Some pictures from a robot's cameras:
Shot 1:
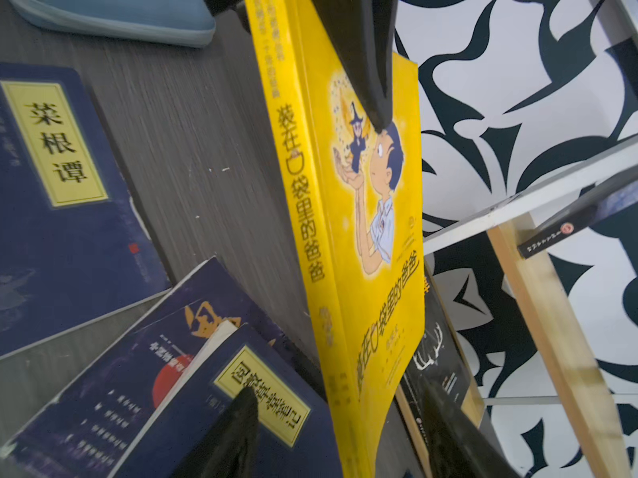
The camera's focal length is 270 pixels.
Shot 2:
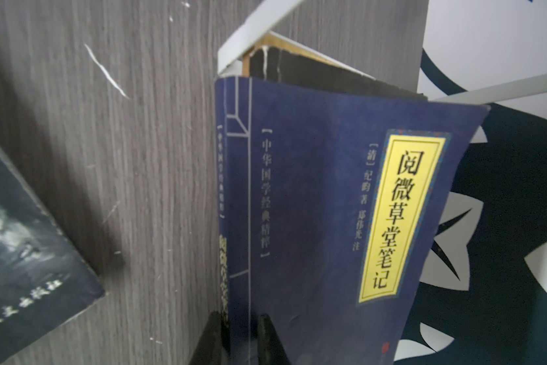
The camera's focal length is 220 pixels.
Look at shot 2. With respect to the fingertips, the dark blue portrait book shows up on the right side of the frame.
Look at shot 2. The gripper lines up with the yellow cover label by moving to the right.
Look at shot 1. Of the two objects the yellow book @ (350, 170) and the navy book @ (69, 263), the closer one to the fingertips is the yellow book.
